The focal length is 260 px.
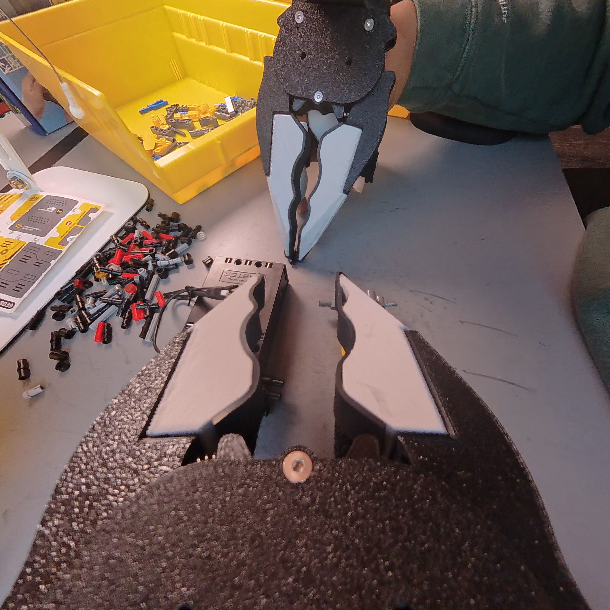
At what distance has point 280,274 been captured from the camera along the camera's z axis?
0.188 meters

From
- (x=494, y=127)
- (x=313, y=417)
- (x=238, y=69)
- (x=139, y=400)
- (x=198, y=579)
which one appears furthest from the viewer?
(x=238, y=69)

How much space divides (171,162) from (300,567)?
0.890 feet

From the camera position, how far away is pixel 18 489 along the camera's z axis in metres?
0.151

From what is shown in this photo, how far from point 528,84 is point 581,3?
49 mm

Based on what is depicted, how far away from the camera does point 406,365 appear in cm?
8.1

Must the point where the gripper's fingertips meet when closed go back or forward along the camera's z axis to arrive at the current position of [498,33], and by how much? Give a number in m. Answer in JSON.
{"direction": "forward", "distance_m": 0.052}

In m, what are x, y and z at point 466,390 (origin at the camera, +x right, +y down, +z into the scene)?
(0.046, 0.024, 0.073)

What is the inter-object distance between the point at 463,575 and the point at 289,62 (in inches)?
9.44

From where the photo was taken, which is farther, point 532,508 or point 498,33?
point 498,33

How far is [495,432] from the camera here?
0.063 m

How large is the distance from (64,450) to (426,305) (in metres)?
0.262

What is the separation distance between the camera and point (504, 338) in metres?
0.178

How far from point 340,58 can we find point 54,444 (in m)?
0.301

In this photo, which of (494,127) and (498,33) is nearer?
(498,33)

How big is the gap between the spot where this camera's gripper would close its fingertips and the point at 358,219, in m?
0.126

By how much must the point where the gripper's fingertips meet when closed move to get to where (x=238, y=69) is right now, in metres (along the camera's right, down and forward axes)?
(-0.088, -0.297, 0.186)

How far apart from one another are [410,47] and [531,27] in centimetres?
9.2

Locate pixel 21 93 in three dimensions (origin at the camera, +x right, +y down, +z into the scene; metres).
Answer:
(-0.359, -0.267, 0.324)

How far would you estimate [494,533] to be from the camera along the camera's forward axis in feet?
0.144

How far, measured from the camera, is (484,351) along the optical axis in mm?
175

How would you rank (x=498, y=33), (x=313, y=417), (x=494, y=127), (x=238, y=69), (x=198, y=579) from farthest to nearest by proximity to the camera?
(x=238, y=69) > (x=494, y=127) > (x=498, y=33) > (x=313, y=417) > (x=198, y=579)

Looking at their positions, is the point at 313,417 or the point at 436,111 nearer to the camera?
the point at 313,417

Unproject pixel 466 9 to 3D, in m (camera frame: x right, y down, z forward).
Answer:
(0.125, -0.228, 0.197)

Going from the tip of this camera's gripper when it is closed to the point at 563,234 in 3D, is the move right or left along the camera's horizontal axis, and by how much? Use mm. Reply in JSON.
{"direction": "right", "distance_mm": 223}

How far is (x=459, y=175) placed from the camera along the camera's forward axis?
26.7 centimetres

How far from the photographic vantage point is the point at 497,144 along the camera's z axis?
28.8 cm
